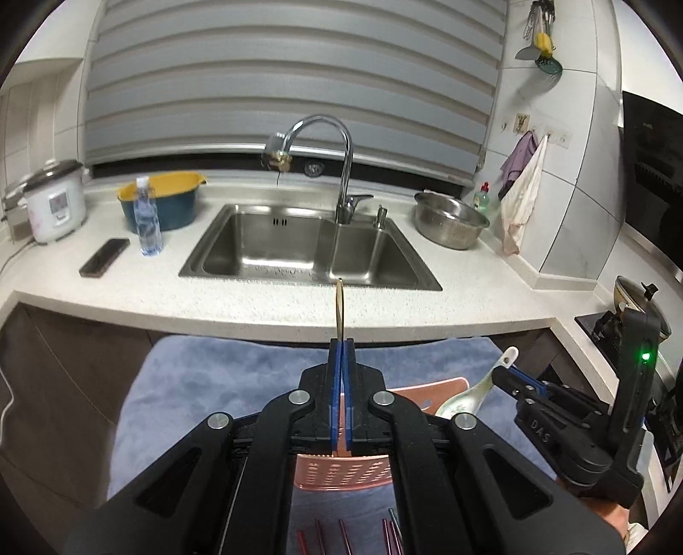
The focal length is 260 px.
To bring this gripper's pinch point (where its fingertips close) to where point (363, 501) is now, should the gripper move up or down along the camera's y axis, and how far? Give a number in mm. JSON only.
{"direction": "down", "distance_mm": 239}

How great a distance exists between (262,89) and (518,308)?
1010mm

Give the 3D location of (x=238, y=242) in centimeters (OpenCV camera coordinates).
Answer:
(-34.1, -11.5, 81.7)

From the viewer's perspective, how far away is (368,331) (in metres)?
0.443

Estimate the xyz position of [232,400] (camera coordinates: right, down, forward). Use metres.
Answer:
(-0.160, 0.180, 0.329)

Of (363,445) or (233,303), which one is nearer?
(363,445)

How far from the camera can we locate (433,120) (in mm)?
811

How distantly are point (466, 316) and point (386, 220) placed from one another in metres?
0.483

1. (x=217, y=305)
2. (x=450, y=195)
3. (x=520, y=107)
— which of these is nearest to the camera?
(x=217, y=305)

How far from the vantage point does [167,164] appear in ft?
2.517

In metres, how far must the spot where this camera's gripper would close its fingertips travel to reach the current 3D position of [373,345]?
0.357

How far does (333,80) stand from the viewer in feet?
2.280

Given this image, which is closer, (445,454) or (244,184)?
(445,454)

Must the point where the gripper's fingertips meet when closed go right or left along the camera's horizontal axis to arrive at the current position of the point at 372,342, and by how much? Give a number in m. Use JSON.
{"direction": "right", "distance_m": 0.055}

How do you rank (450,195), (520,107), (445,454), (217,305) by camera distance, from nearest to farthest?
(445,454)
(217,305)
(520,107)
(450,195)

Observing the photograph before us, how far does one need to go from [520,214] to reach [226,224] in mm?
892

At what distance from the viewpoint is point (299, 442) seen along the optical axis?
0.068 m

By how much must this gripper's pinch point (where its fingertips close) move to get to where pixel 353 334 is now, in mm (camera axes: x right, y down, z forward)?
(19, 62, 309)

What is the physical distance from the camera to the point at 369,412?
81 millimetres

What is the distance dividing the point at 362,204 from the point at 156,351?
0.766m

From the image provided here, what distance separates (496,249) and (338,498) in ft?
3.004

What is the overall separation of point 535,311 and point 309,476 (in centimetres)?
67.6

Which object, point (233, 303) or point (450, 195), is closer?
point (233, 303)

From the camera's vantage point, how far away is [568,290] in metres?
0.731

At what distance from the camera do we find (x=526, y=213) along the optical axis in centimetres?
66.4

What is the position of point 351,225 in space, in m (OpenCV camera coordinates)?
(0.028, -0.165, 0.829)

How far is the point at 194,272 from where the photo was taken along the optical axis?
475 millimetres
